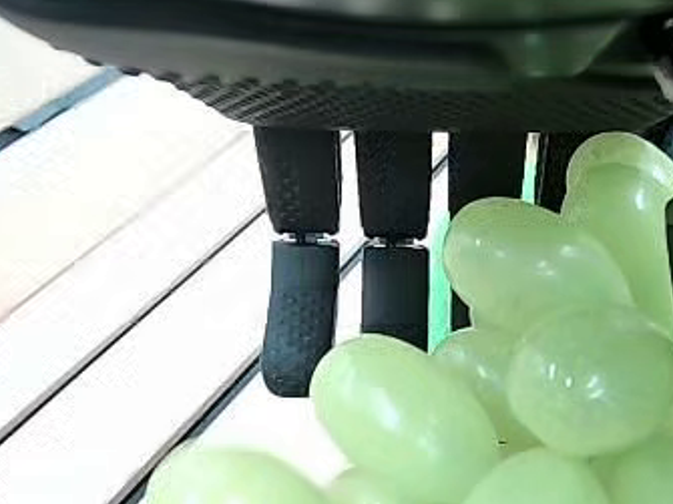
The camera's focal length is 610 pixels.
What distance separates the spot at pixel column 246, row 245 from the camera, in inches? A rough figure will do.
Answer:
12
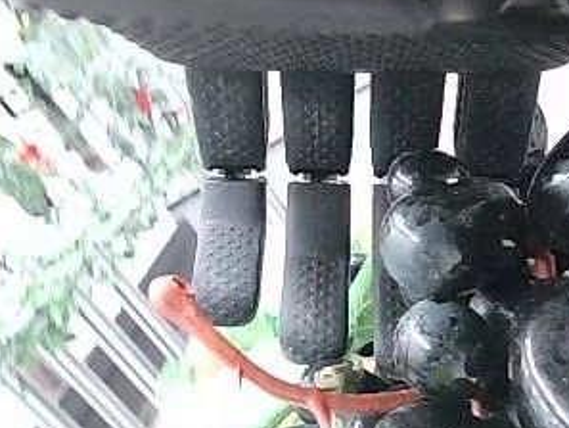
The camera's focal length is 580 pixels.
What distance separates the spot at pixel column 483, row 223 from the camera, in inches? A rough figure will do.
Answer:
4
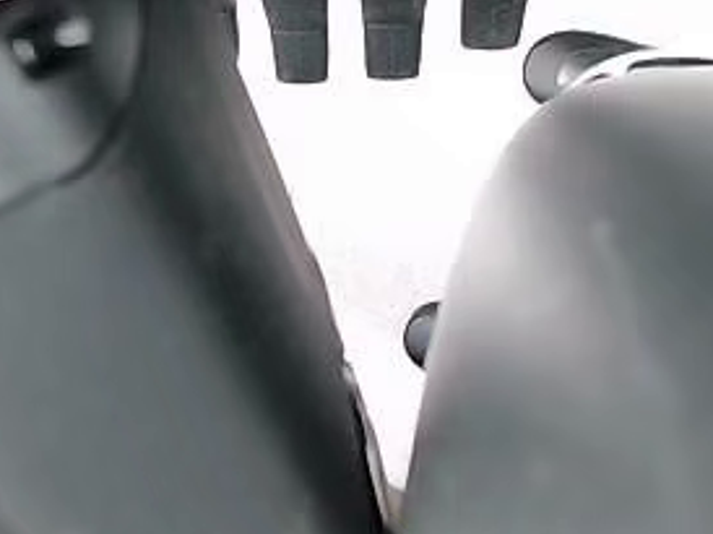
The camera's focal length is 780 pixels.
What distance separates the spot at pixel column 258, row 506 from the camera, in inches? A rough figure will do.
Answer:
3
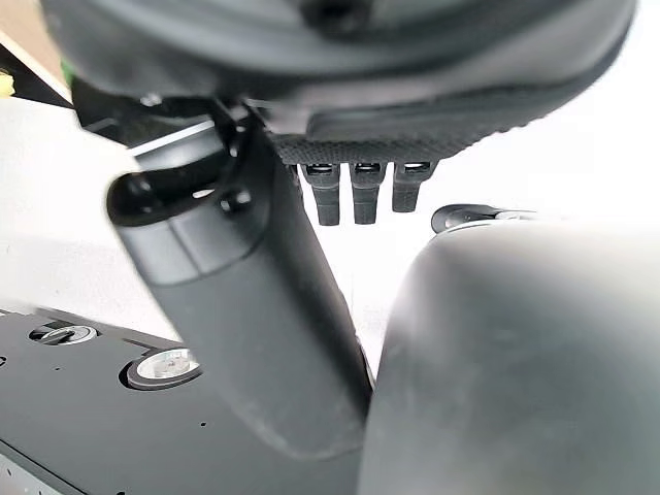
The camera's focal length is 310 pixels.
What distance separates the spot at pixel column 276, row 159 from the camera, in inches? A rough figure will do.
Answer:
3
